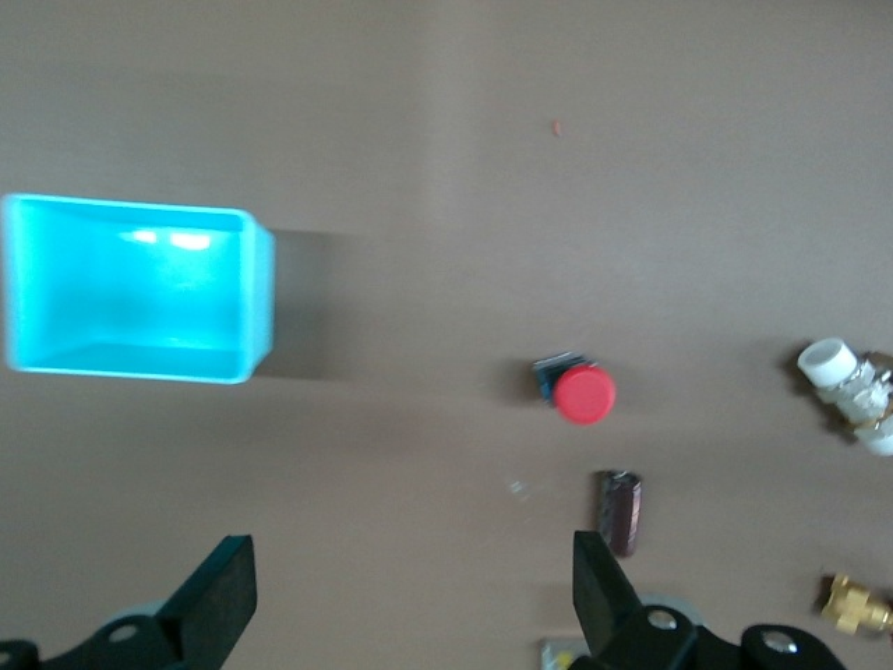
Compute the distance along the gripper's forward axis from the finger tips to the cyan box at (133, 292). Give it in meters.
Close to 0.241 m.
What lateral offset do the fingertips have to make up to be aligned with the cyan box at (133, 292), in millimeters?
Around 226 mm to the left.
